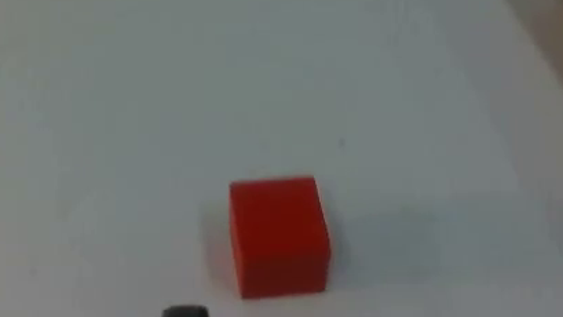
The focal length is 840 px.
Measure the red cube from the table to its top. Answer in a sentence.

I'd say 5.0 centimetres.

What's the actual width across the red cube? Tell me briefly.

Approximately 5.2 centimetres.

